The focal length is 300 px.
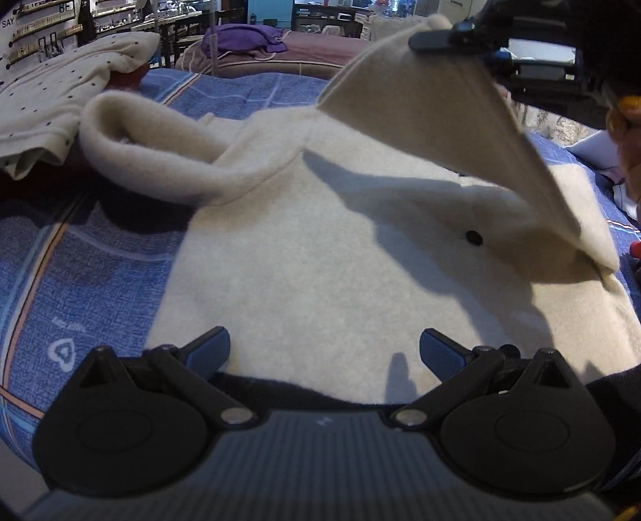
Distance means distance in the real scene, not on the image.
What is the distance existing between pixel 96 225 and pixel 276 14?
5.259 metres

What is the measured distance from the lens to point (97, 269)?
19.7 cm

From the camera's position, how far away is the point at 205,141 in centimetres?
26.1

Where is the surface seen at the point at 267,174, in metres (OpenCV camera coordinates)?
(-0.048, -0.070, 0.247)

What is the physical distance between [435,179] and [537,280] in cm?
16.0

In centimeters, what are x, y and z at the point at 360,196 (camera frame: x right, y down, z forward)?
(3.5, -5.6, 27.1)

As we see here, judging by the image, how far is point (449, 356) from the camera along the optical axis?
10.4 cm

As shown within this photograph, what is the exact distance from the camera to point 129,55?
0.236 m

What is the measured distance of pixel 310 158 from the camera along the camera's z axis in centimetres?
28.2

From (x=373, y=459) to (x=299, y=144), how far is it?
11.21 inches

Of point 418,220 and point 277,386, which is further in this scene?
point 418,220

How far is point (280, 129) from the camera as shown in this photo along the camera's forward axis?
0.290 m

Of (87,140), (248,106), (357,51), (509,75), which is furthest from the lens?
(357,51)

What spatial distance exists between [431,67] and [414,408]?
0.593ft

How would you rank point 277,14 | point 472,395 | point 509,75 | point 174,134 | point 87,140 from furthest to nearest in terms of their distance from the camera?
point 277,14
point 174,134
point 87,140
point 509,75
point 472,395

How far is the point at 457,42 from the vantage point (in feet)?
0.397

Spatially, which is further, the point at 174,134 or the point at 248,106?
the point at 248,106

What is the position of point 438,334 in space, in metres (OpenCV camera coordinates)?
(0.051, 0.034, 0.121)

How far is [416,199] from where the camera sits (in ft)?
0.939

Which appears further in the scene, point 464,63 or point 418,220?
point 418,220

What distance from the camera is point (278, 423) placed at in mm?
58

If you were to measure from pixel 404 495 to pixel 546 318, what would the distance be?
9.87 inches
